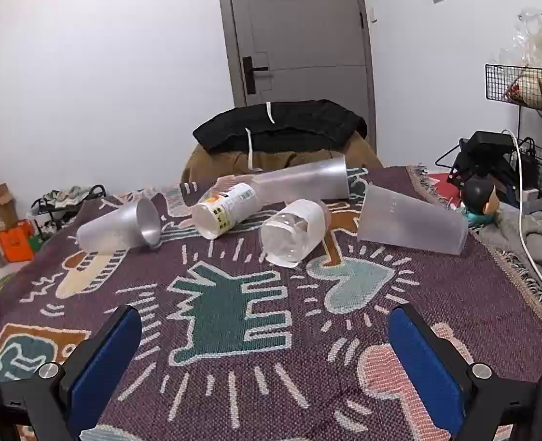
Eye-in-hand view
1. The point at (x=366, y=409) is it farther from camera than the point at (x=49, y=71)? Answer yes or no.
No
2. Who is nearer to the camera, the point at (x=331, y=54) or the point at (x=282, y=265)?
The point at (x=282, y=265)
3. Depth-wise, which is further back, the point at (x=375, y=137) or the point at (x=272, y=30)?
The point at (x=375, y=137)
